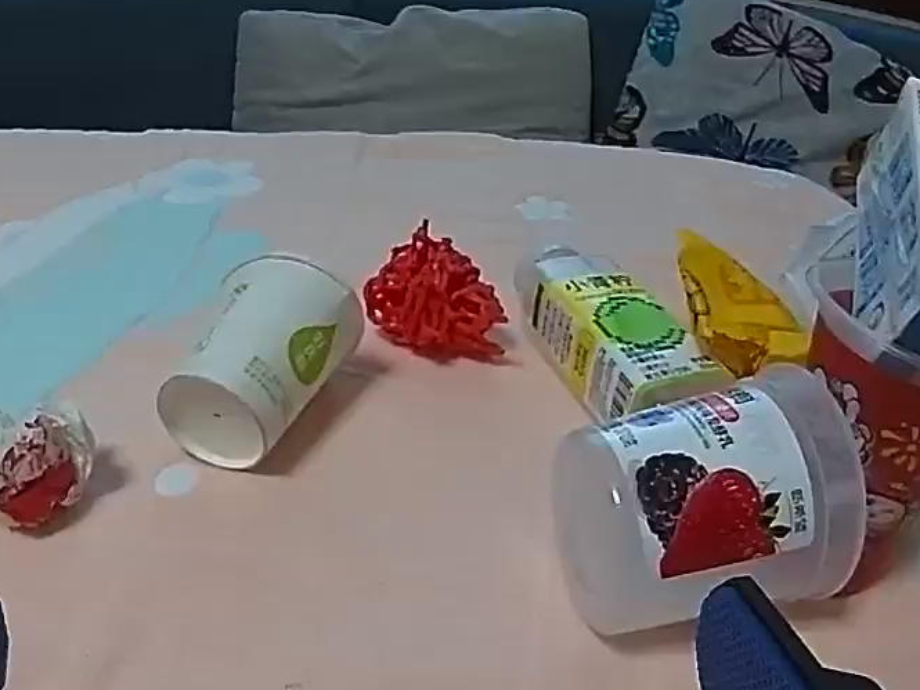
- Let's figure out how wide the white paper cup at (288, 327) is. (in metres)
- 0.051 m
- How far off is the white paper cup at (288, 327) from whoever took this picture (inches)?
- 14.3 in
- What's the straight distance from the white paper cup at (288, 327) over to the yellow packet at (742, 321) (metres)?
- 0.199 m
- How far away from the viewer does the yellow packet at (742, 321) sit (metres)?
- 0.345 m
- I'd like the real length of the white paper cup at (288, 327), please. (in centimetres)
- 10.1 cm
